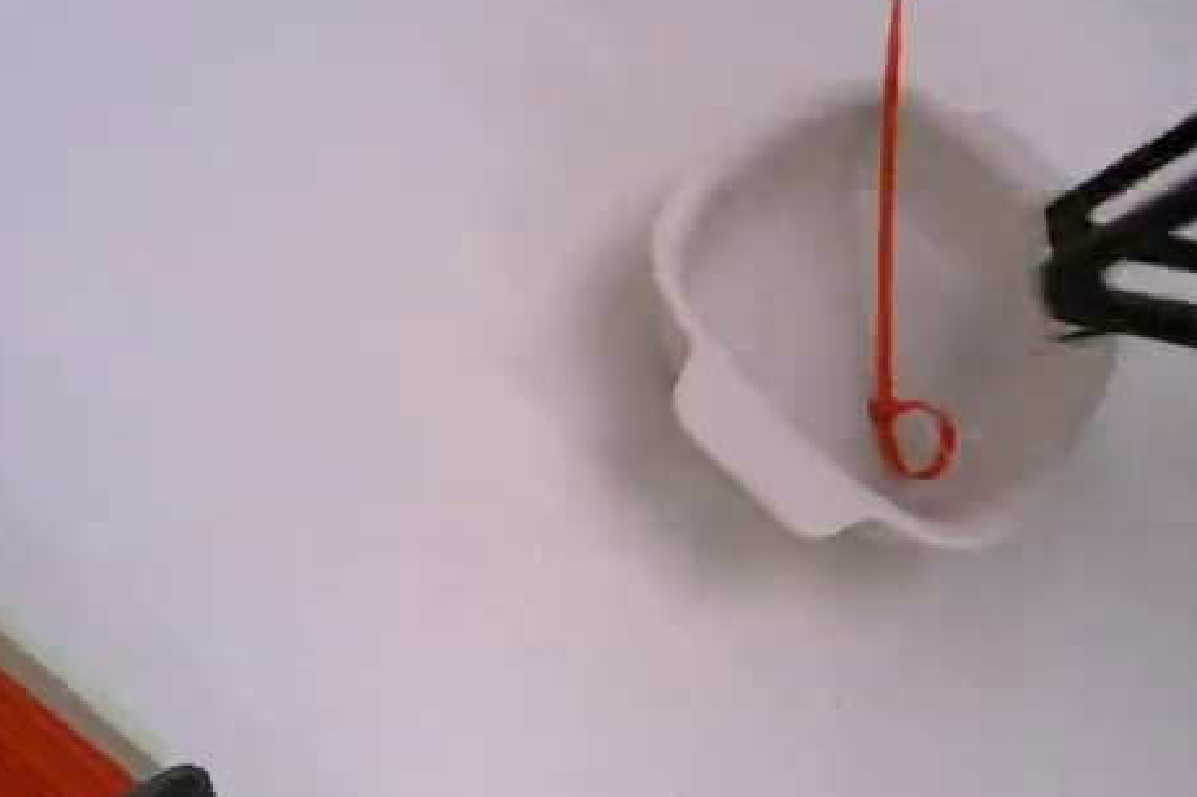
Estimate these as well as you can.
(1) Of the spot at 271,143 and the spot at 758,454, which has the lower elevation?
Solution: spot at 271,143
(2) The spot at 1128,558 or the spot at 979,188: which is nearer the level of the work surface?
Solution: spot at 1128,558
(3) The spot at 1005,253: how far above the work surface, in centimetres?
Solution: 2.4
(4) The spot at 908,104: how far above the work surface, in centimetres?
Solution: 4.1
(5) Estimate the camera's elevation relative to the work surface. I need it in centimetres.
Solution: 23.5
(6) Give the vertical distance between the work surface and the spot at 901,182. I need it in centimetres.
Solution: 1.7
